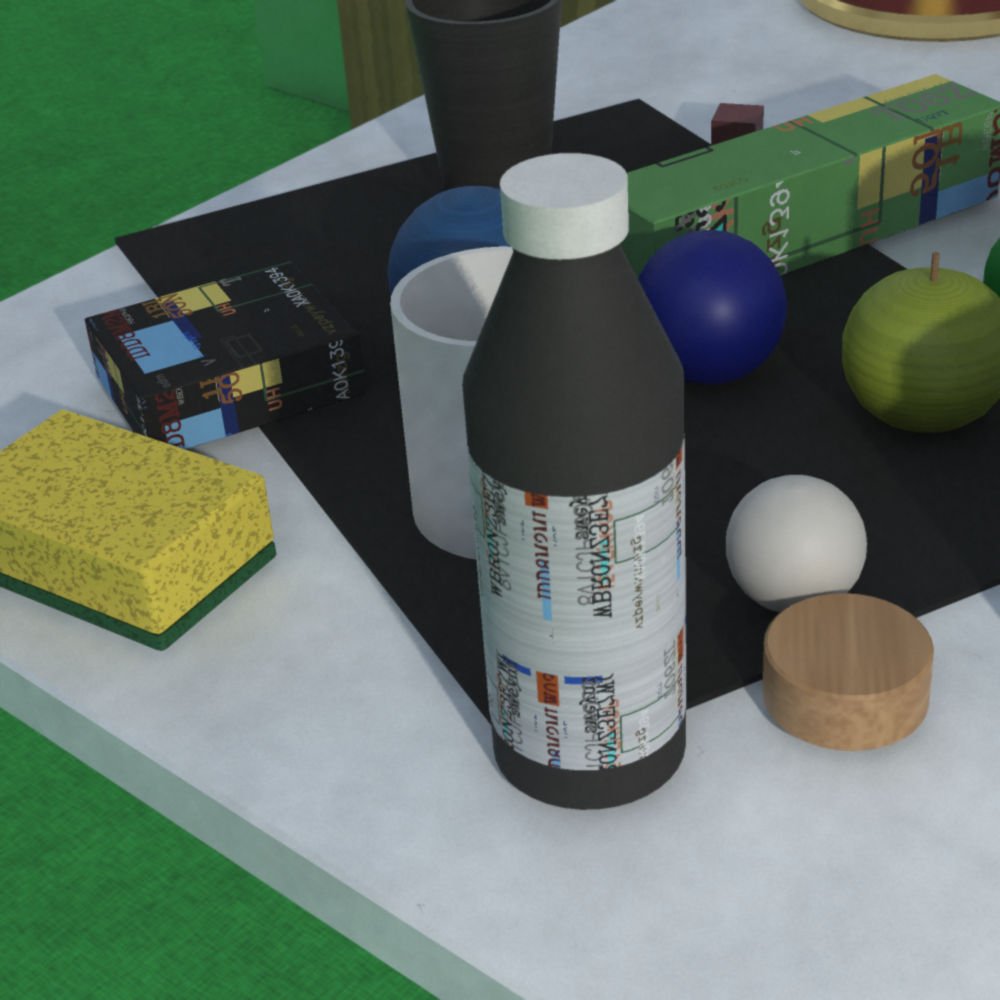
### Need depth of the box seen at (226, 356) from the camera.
67.9 cm.

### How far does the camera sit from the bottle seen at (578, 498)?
45.4 cm.

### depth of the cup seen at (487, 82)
78.0 cm.

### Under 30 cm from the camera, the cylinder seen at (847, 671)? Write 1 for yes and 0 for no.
0

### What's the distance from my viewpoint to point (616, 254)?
44.1 cm.

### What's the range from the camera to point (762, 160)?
75.0 cm.

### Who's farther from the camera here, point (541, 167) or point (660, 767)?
Point (660, 767).

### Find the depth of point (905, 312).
62.8 cm.

